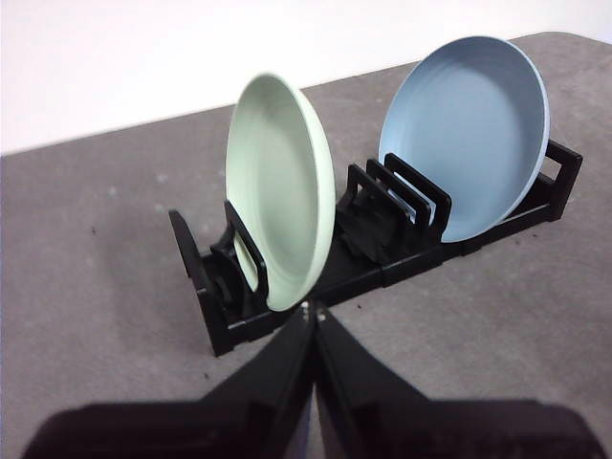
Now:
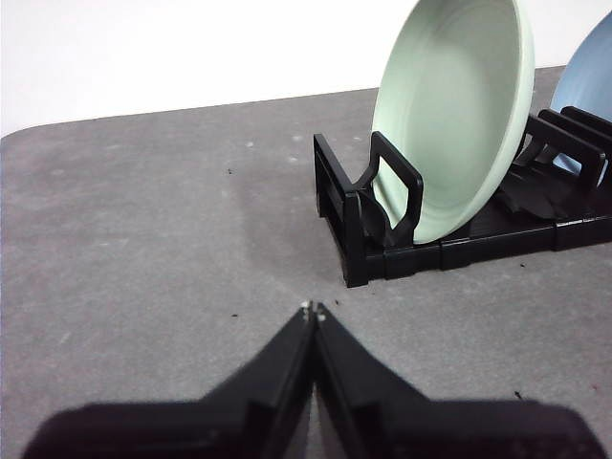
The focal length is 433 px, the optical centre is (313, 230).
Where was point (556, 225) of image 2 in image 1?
[381, 268]
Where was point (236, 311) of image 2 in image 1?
hidden
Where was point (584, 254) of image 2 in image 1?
[406, 287]
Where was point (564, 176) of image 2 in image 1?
[391, 214]
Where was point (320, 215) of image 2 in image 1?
[189, 276]
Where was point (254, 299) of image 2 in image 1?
[130, 387]
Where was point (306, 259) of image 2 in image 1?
[177, 331]
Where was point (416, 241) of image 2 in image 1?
[271, 307]
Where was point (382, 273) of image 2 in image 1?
[244, 338]
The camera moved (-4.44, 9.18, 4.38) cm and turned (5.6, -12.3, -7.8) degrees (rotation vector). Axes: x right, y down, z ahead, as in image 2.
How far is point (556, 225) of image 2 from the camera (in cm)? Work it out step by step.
In image 1: (381, 268)
Lens distortion: small
Corrected for the turn = (381, 268) rotated by (-5.6, 12.3, 7.8) degrees = (473, 331)
Parallax in y = 331 - 225 = 106 px
Pixels from centre = 331 - 230 = 101 px
Depth = (focal length * move down - pixels from centre * move ahead) / parallax = (433 * 9.18 - 101 * 4.38) / 106 = (3974.94 - 442.38) / 106 = 3532.56 / 106 = 33.3 cm
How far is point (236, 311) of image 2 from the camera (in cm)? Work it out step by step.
In image 1: hidden, so can't triangulate
Estimated depth ~ 30.1 cm
